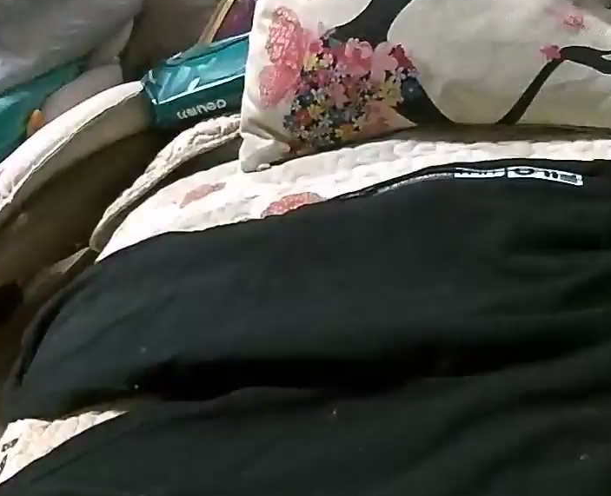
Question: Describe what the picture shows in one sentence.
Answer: A black garment, apparently a pair of pants, is spread over a cream quilted cover in front of a floral cushion, with a teal package to the left.

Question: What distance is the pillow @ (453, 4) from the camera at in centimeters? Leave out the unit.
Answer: 38.3

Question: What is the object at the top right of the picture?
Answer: It is a white cushion printed with colourful flowers and dark branches.

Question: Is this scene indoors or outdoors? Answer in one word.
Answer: Indoors

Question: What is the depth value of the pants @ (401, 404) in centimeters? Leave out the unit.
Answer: 21.1

